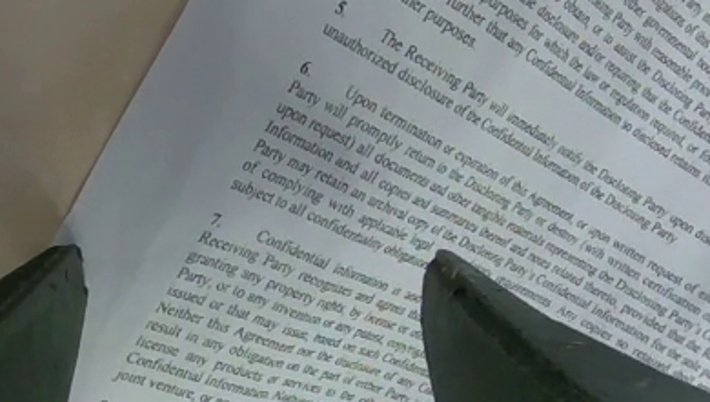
Pixel (253, 364): more than 10 centimeters from the lens or not? Reply YES or NO. -> YES
How far is pixel (62, 313) from me, looking through this camera? -> 13 centimeters
Along the viewing direction, how far away is pixel (50, 84)? -> 13 centimeters
Less than 35 centimeters from the camera: is that where pixel (348, 331) is? Reply YES or NO. -> YES
Taking depth into account, what's the distance between pixel (603, 0) and pixel (50, 84)? -> 12 centimeters
Give the 3D distance separating pixel (62, 313) and pixel (598, 271). -> 14 centimeters
Estimate the real-world distance between pixel (348, 331) and pixel (253, 364). -> 2 centimeters
